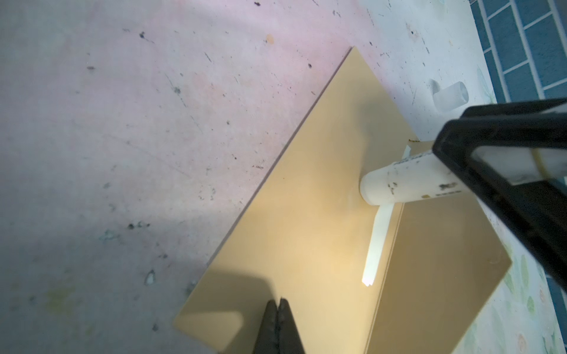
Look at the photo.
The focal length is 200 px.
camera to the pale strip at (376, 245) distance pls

Looking through the camera, the pale strip at (376, 245) is about 14.3 centimetres away.

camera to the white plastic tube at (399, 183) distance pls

Looking through the camera, the white plastic tube at (399, 183) is about 12.2 centimetres away.

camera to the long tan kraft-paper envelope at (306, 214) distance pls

Looking through the camera, the long tan kraft-paper envelope at (306, 214) is about 11.8 centimetres away.

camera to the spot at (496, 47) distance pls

Looking through the camera, the spot at (496, 47) is about 44.1 centimetres away.

